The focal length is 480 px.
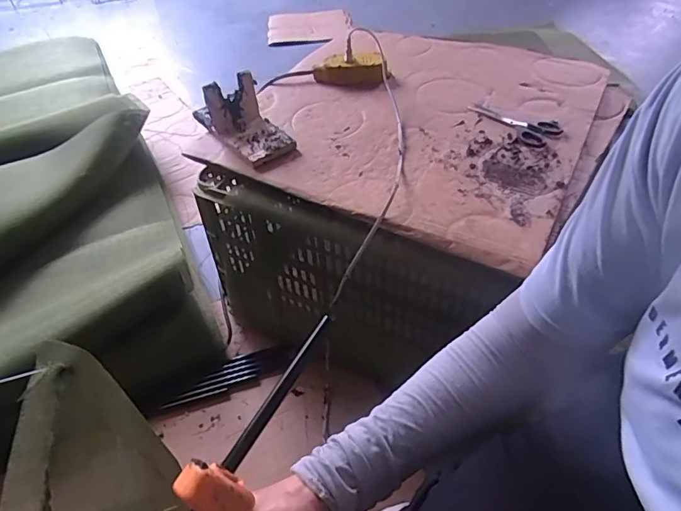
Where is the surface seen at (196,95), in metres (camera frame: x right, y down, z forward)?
(-0.467, -0.518, 1.564)

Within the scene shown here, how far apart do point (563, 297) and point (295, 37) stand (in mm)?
1705

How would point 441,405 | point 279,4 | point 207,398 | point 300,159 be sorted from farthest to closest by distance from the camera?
1. point 279,4
2. point 207,398
3. point 300,159
4. point 441,405

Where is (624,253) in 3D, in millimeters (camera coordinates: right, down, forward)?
(184, -1, 312)

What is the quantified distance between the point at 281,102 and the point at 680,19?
171.7cm

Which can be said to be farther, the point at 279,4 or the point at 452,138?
the point at 279,4

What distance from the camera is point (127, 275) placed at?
2.963 ft

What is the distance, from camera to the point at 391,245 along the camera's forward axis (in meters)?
0.63

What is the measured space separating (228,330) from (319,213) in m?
0.37

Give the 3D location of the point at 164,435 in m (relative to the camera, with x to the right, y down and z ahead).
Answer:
(-0.290, 0.296, 0.793)

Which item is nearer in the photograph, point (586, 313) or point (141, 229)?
point (586, 313)

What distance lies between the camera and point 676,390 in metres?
0.27

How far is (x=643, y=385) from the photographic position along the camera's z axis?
0.30 metres

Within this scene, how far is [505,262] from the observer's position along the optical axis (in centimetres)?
56.5

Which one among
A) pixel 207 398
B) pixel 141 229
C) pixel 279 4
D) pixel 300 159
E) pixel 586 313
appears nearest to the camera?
pixel 586 313

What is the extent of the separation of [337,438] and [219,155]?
0.51 meters

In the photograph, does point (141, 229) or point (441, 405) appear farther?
point (141, 229)

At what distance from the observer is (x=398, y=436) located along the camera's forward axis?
38.6cm

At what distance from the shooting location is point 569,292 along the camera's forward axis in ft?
1.16

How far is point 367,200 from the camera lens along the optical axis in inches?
25.80

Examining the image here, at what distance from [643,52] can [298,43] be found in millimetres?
1186

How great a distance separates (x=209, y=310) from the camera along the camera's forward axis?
0.91m

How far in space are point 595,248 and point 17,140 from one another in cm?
137.4
